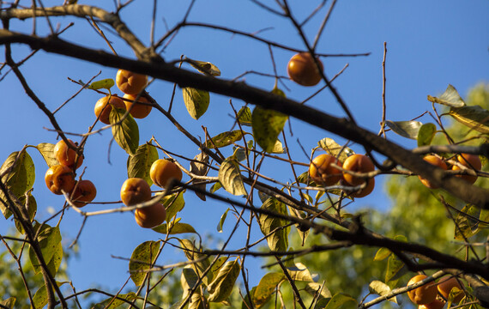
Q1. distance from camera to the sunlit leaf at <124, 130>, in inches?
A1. 49.2 in

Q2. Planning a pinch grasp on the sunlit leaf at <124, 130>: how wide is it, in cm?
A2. 4.7 cm

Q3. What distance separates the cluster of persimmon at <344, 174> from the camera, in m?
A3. 1.110 m

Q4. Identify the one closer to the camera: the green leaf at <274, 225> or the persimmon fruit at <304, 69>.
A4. the persimmon fruit

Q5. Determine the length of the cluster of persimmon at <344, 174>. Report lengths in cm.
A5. 11.0 cm

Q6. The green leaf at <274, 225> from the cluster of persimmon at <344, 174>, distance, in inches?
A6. 10.3 in

